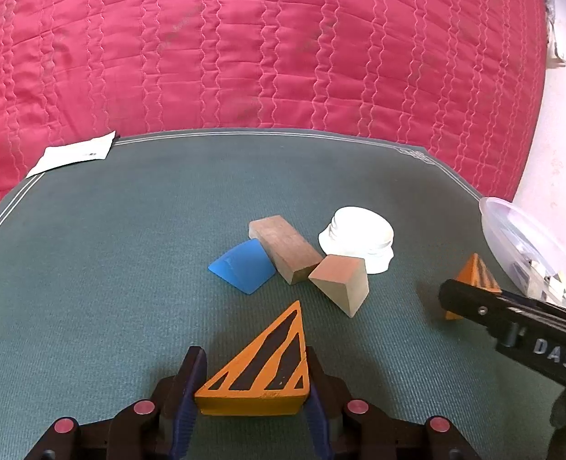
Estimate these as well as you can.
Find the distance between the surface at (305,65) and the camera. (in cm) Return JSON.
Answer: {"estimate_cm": 45.0}
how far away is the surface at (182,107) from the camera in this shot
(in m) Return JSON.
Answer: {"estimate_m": 0.439}
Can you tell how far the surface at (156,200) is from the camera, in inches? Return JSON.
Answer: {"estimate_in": 10.1}
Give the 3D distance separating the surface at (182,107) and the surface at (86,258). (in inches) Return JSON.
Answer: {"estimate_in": 13.8}
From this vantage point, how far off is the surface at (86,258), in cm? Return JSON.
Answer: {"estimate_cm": 18.1}
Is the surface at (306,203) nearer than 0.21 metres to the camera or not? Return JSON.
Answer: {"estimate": false}
